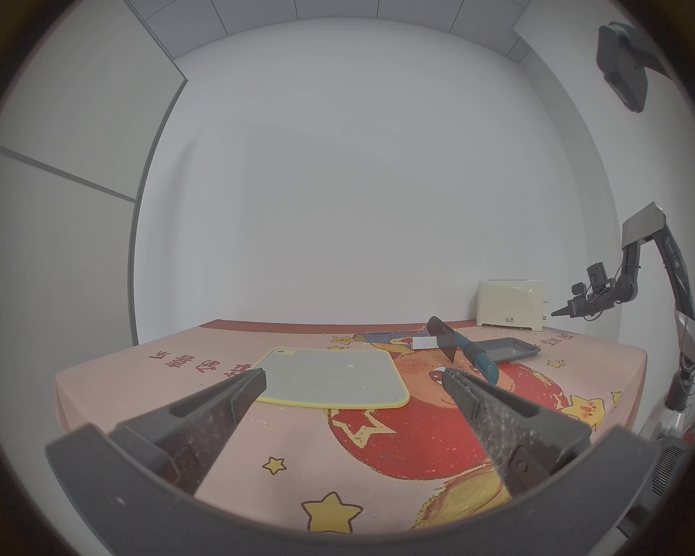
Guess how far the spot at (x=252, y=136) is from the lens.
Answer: about 67.4 cm
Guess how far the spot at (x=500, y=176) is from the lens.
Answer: about 68.4 cm
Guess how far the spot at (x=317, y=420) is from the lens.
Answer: about 18.8 cm
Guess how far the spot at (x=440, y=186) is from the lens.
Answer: about 68.2 cm
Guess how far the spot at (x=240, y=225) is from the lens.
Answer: about 66.8 cm
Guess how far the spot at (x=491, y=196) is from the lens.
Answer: about 68.4 cm
